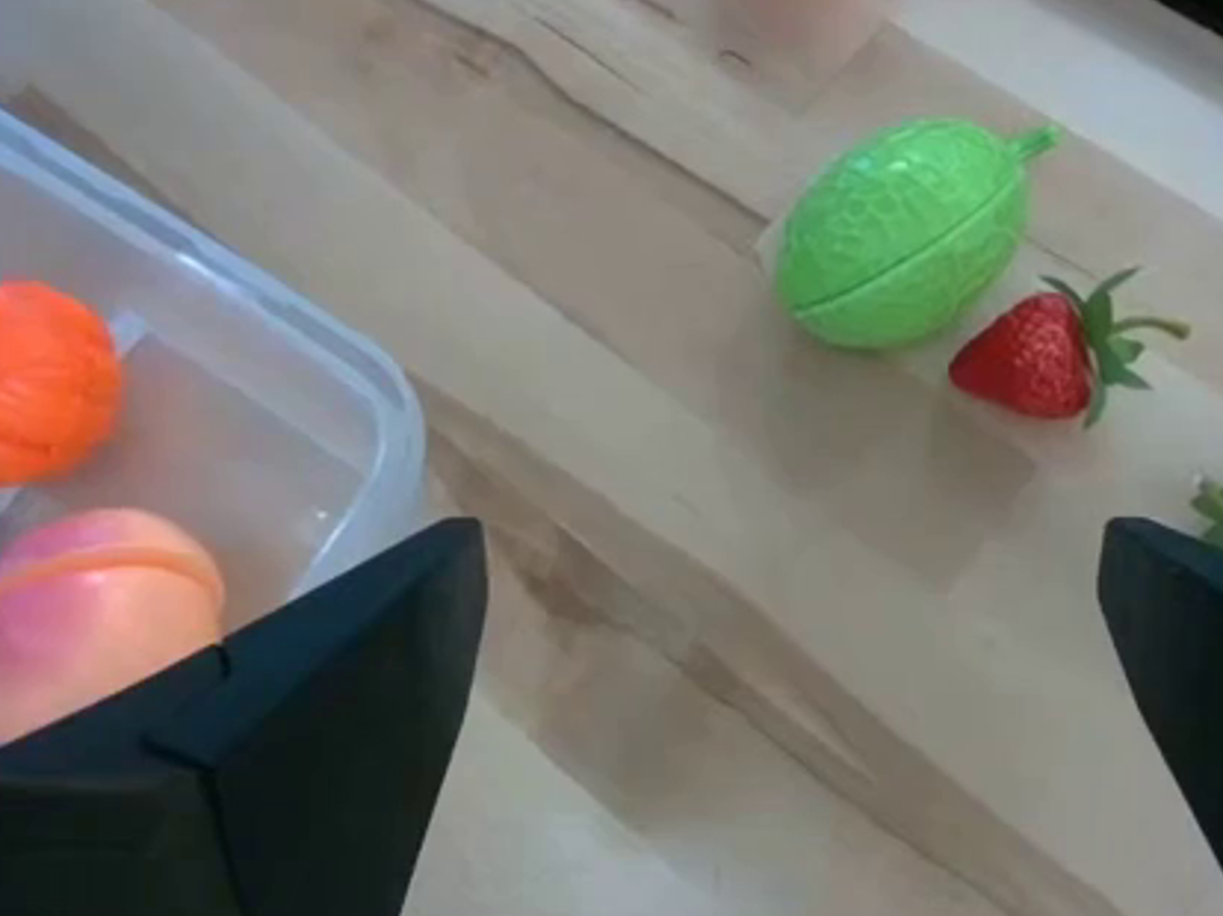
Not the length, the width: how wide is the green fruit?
Looks like 46 millimetres.
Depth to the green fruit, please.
Roughly 225 millimetres from the viewpoint.
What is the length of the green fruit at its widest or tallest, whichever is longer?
I make the green fruit about 67 millimetres.
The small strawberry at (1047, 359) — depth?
Roughly 227 millimetres from the viewpoint.
